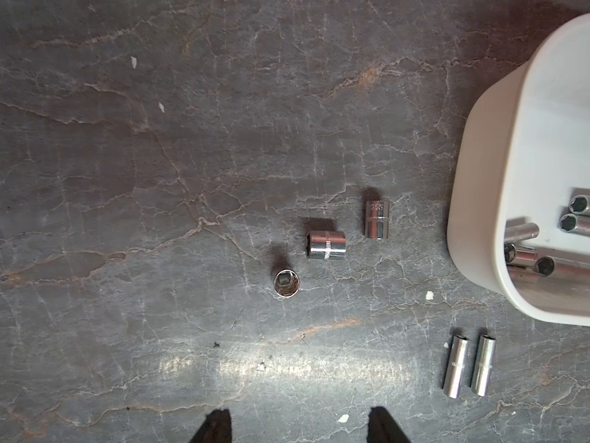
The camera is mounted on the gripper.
- The box near column 475, row 180 is on the left or the right of the end effector? Reply in plain English.
- I'm going with right.
- To have my jaws aim straight at the box near column 475, row 180, which way in my camera view: up or down? Reply in plain English.
- Shift up, then it points at the box near column 475, row 180.
- how far till the fingertips are even with the box near column 475, row 180
Reply in plain English.
- Roughly 5.2 inches ahead of the tips.
